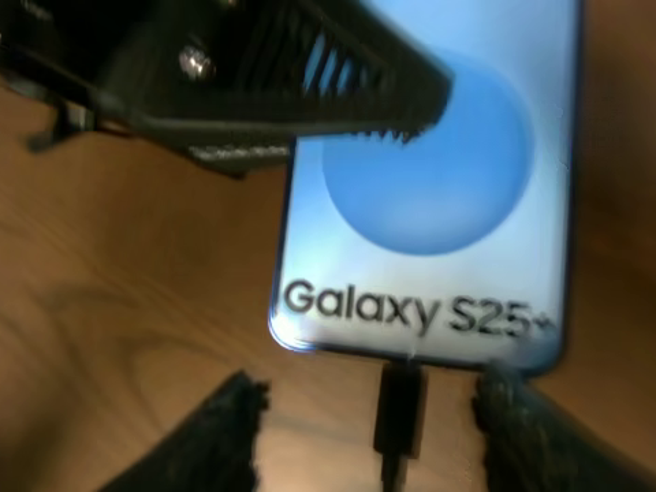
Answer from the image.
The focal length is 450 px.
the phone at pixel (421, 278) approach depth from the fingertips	1.0 in
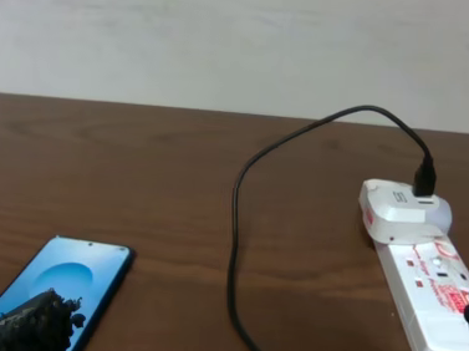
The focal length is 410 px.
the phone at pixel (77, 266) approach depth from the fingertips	7.2 in
